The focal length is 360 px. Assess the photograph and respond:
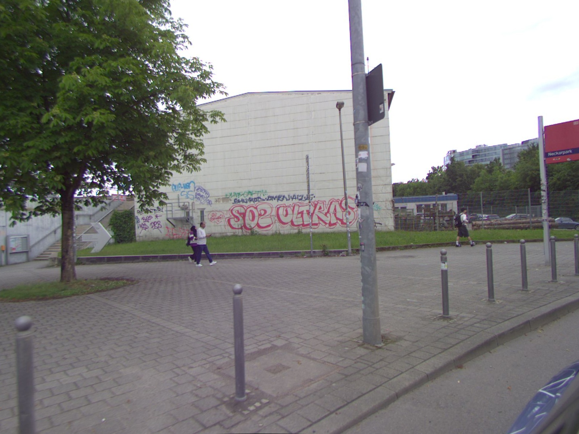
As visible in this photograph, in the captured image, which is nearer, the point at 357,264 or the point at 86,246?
the point at 357,264

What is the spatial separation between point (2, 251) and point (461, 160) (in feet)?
249

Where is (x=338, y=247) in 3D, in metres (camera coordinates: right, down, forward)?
(2.11, 1.29, 16.02)

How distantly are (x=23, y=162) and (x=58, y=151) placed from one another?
2.82 feet

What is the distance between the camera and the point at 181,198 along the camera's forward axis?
25406mm

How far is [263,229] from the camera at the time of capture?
2443cm

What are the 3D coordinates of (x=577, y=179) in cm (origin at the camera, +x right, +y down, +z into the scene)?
(3686, -472, 4922)

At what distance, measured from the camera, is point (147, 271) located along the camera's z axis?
12986 millimetres

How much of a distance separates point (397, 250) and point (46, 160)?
44.2ft

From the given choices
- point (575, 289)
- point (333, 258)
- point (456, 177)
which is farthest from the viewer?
point (456, 177)

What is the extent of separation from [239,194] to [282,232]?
12.8ft

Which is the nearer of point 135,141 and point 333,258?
point 135,141

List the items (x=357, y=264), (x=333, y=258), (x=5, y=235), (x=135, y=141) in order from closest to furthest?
(x=135, y=141) < (x=357, y=264) < (x=333, y=258) < (x=5, y=235)

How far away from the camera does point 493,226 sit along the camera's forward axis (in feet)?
72.8

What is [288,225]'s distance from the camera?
24.1 m

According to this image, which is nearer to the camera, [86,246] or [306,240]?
[306,240]

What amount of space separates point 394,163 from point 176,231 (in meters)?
16.1

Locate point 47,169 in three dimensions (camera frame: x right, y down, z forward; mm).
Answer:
(-6847, -1303, 9638)

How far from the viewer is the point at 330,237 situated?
62.6 ft

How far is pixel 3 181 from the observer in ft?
33.7

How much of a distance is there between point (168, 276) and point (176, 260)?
5.42m

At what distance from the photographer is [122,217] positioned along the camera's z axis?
2685 cm

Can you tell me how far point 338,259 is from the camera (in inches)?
538
